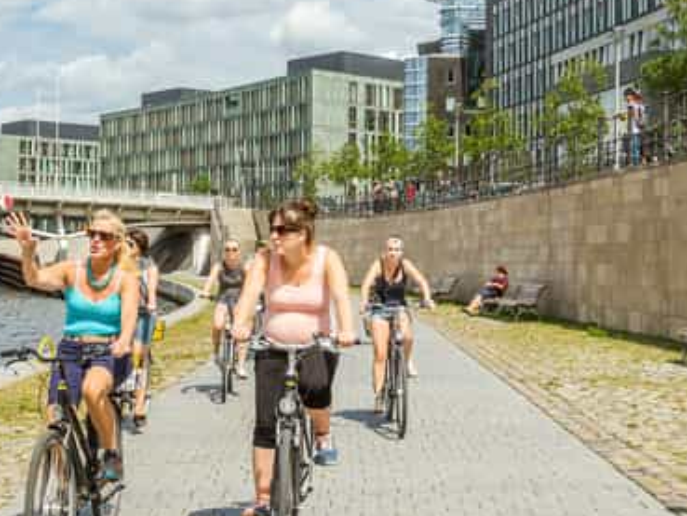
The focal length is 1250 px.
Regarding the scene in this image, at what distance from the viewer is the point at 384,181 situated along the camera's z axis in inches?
2889

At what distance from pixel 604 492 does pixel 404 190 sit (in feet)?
142

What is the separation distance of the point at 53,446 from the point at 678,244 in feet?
49.2

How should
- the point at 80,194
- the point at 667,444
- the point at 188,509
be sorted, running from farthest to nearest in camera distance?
1. the point at 80,194
2. the point at 667,444
3. the point at 188,509

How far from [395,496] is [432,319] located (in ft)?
67.4

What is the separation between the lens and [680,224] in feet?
61.8

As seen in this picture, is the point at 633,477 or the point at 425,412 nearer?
the point at 633,477

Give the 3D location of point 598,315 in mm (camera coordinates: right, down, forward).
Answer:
(4670, 1064, 23043)

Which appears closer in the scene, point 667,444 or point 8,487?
point 8,487

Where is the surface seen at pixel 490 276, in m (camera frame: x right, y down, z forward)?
(3.84, 0.49, 32.79)

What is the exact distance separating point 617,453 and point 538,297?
16944 millimetres

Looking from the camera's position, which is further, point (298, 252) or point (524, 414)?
point (524, 414)

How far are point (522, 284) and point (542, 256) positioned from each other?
0.98 m

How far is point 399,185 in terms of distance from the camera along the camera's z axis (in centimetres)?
6582

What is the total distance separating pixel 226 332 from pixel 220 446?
325 cm

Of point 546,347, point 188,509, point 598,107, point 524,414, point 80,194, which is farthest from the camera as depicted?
point 80,194

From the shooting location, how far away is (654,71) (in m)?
31.4

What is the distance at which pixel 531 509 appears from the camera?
23.2 feet

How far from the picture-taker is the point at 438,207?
134ft

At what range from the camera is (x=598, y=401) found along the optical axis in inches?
482

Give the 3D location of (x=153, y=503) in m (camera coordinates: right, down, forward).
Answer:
(-1.10, 1.42, 7.15)

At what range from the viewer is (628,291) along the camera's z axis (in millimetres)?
21293

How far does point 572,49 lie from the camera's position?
7721 cm
